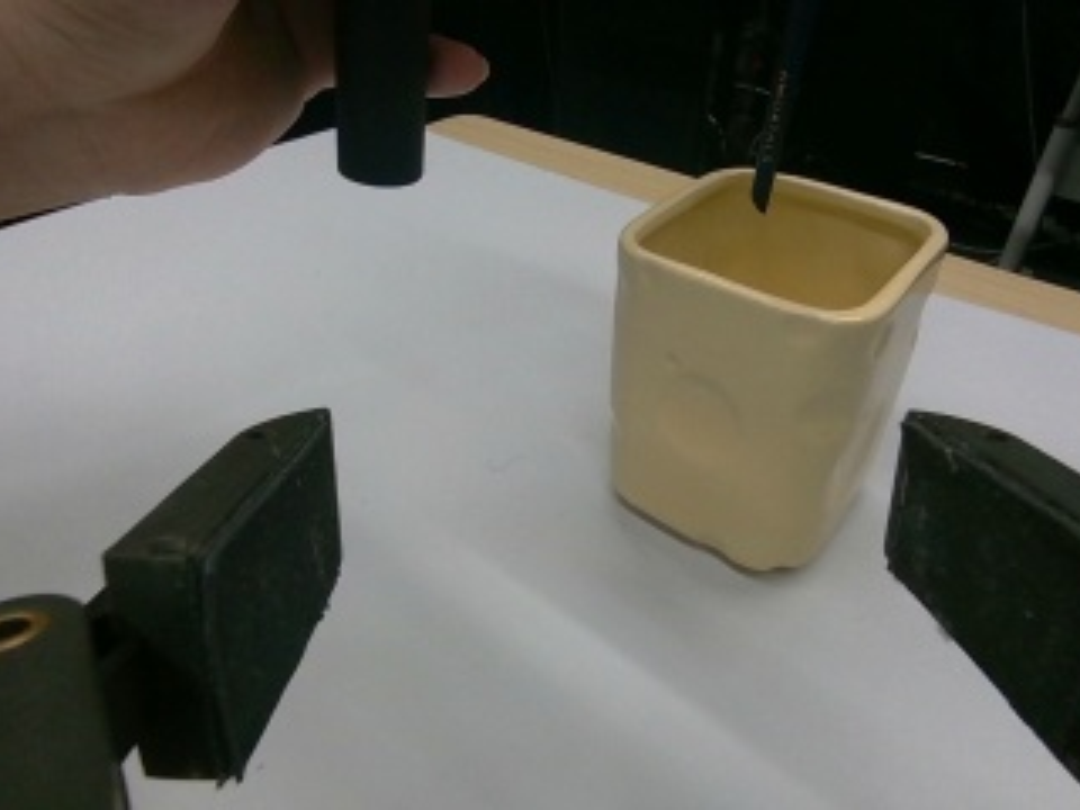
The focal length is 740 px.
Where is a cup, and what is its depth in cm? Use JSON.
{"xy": [771, 298], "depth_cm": 19.1}
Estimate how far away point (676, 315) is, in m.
0.21
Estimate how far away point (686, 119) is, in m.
1.65
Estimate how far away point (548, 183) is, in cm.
53.3
